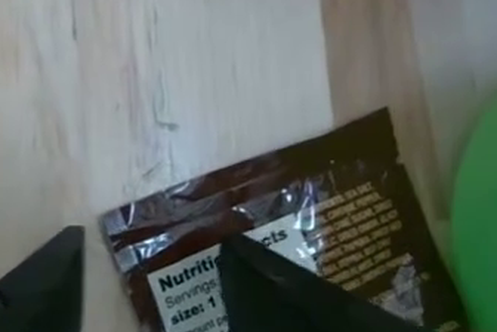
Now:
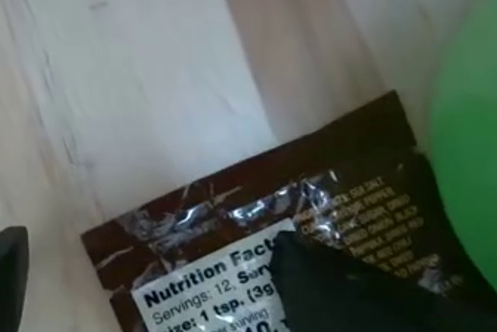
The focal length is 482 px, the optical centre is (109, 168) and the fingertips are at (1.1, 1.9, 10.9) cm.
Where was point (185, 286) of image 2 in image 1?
[197, 272]
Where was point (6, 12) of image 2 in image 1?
out of view
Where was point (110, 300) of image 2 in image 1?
[127, 281]
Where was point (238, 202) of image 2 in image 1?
[249, 195]
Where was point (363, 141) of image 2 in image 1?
[364, 150]
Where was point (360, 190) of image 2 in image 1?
[353, 193]
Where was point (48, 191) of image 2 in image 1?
[127, 142]
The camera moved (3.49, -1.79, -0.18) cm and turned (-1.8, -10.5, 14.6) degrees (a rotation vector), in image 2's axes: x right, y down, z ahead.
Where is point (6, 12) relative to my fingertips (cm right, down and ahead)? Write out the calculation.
Same point in image 1: out of view, so can't triangulate
Depth by eye: about 11.0 cm
Right of the camera = (x - centre x) * depth / focal length = (6 - 109) * 11.0 / 482 = -2.4 cm
Down from the camera = (y - centre y) * depth / focal length = (12 - 168) * 11.0 / 482 = -3.6 cm
From the fingertips = (right, down, depth) - fingertips = (-2.4, -3.6, 11.0) - (1.1, 1.9, 10.9) = (-3.5, -5.5, 0.1) cm
Between the fingers? no
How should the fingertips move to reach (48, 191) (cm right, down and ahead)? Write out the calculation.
Same point in image 1: (127, 142)
Lens distortion: small
Without the rotation = (127, 142) rotated by (1.8, 10.5, -14.6) degrees = (207, 111)
Disparity in x = 207 - 48 = 159 px
Pixels from centre = 207 - 109 = 98 px
Depth = (focal length * move right - pixels from centre * move ahead) / disparity = (482 * 3.49 - 98 * (-0.18)) / 159 = (1682.18 - (-17.64)) / 159 = 1699.82 / 159 = 10.7 cm
Right of the camera = (x - centre x) * depth / focal length = (48 - 109) * 10.7 / 482 = -1.4 cm
Down from the camera = (y - centre y) * depth / focal length = (191 - 168) * 10.7 / 482 = 0.5 cm
From the fingertips = (right, down, depth) - fingertips = (-1.4, 0.5, 10.7) - (1.1, 1.9, 10.9) = (-2.5, -1.4, -0.2) cm
Between the fingers? maybe
